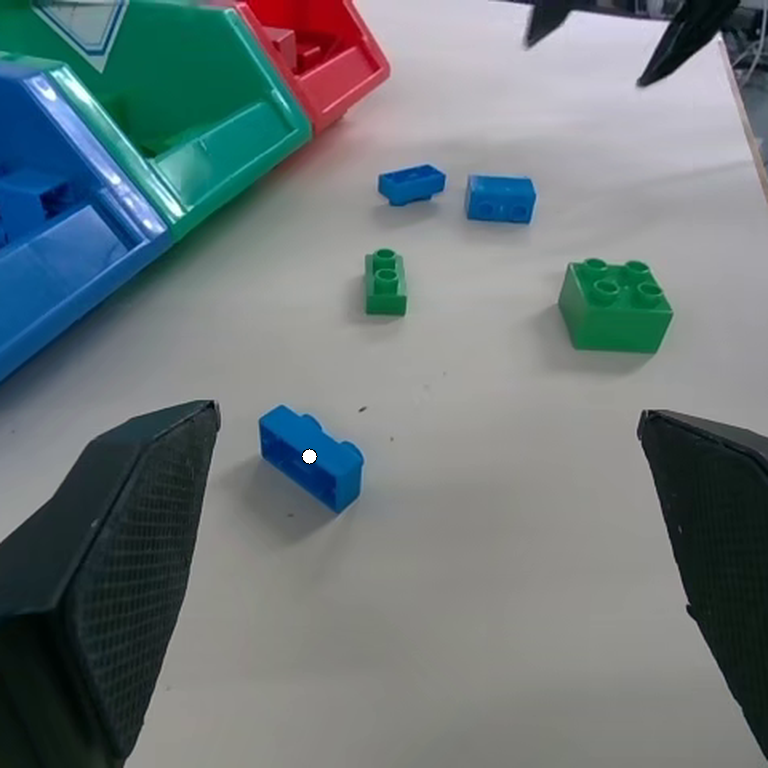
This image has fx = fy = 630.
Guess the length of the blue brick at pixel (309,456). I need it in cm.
around 3.4 centimetres
